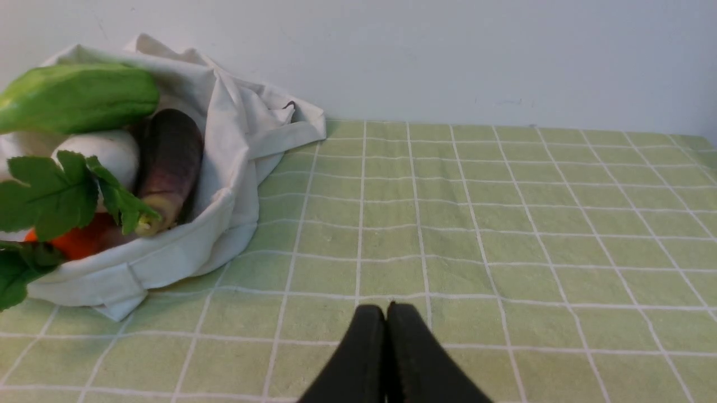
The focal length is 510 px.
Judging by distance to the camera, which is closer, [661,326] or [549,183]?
[661,326]

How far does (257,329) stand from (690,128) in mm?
504

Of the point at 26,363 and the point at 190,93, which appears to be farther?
the point at 190,93

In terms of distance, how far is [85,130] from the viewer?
326 mm

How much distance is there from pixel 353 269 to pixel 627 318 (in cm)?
18.4

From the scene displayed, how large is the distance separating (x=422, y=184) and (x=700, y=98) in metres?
0.32

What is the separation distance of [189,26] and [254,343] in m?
0.32

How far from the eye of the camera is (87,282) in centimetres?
28.8

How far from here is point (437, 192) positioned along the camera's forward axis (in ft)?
1.46

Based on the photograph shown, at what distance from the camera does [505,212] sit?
1.400 ft

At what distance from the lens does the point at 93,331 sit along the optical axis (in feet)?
1.01

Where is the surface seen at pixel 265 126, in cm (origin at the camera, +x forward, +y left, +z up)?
(46.3, 8.4, 7.3)

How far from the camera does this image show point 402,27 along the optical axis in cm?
47.6

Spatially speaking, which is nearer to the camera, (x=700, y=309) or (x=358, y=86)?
(x=700, y=309)

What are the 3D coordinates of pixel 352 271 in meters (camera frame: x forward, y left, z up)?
(0.363, 0.004, -0.046)

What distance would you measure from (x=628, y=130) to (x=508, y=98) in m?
0.14

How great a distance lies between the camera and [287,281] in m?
0.35

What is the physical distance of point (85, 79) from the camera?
31.2 centimetres

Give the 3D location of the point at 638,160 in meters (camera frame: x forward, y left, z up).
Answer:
(0.508, -0.280, 0.046)

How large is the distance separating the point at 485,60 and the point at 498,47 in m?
0.02

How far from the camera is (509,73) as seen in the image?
50.9 cm
